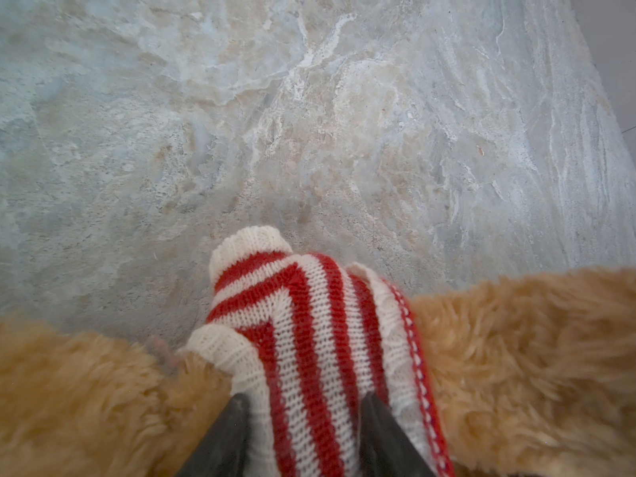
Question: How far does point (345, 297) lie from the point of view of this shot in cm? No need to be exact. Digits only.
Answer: 11

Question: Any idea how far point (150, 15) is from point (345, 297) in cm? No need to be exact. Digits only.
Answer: 22

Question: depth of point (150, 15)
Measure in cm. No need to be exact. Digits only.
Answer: 18

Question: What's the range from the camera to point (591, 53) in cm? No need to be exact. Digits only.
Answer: 48

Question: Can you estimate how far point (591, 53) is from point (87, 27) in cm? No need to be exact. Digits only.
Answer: 69

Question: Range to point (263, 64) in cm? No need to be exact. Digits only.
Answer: 21

